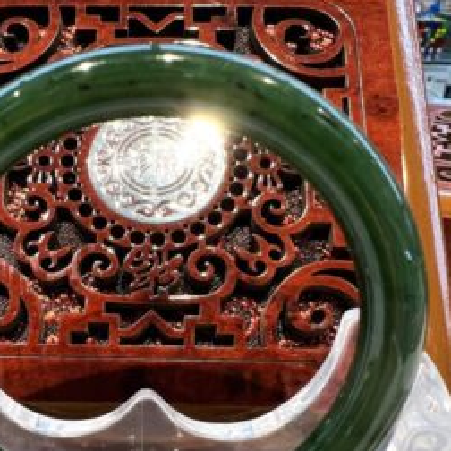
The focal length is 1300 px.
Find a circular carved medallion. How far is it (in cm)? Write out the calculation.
Location: (158, 167)
Edges: (88, 170), (226, 163)
Size in the image = sqrt((226 - 88)**2 + (170 - 163)**2) = 138 px
True size ~ 2.6 cm
Depth = focal length * true size / size in the image = 1300 * 2.6 / 138 = 24.5 cm
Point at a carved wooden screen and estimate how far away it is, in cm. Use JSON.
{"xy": [142, 274], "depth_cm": 24.0}
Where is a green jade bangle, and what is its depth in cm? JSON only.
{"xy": [122, 99], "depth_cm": 17.5}
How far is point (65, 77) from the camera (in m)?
0.174
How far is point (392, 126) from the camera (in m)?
0.241
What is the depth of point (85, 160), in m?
0.245
